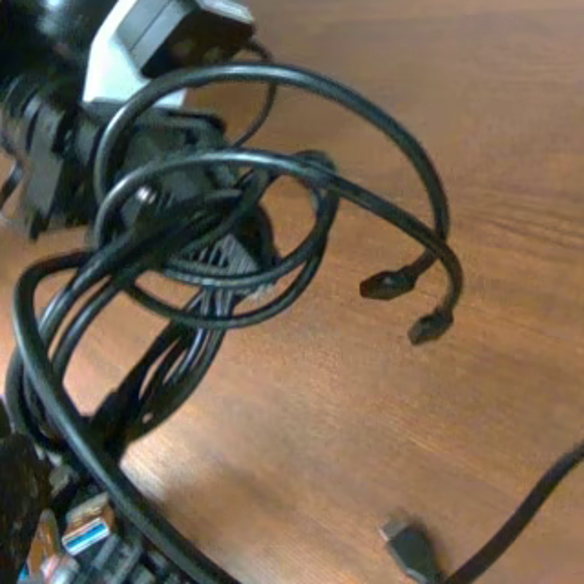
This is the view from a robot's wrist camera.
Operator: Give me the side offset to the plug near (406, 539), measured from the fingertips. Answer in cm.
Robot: 4.1 right
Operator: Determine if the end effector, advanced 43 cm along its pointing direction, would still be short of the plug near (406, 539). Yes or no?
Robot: No
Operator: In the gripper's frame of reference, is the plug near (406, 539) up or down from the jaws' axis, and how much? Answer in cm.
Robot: 22.9 down
